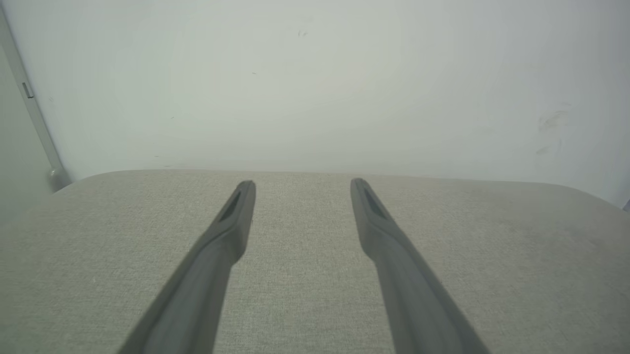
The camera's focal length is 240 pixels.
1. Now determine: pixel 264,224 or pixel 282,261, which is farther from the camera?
pixel 264,224
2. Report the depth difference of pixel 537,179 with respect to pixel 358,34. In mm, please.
223 millimeters
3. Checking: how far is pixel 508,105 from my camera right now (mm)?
648 millimeters
